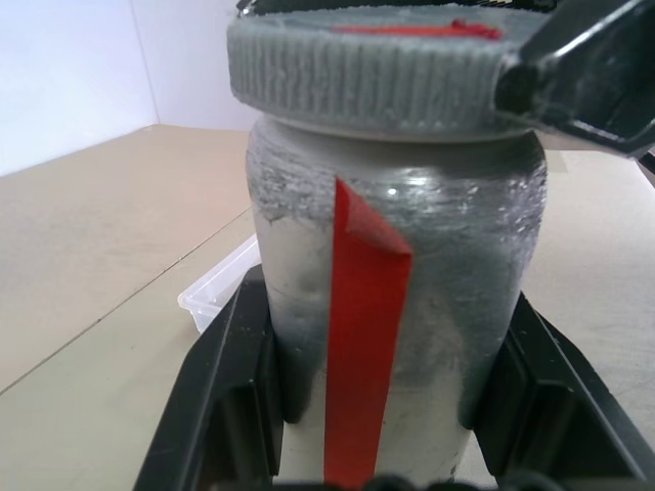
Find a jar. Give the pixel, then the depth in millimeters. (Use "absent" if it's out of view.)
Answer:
(430, 307), 55mm
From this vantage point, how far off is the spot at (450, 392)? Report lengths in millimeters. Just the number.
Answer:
63
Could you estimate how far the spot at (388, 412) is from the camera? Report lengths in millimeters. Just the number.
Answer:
63
